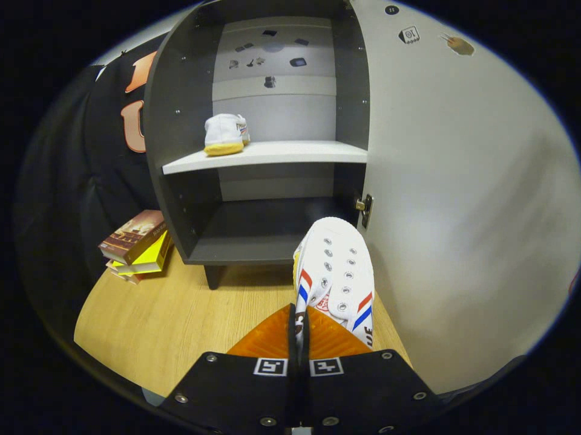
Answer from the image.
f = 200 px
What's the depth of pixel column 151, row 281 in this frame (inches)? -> 17
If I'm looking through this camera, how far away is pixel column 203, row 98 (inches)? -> 15
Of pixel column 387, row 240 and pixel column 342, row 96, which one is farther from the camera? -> pixel column 342, row 96
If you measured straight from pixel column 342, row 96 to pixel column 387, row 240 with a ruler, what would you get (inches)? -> 16
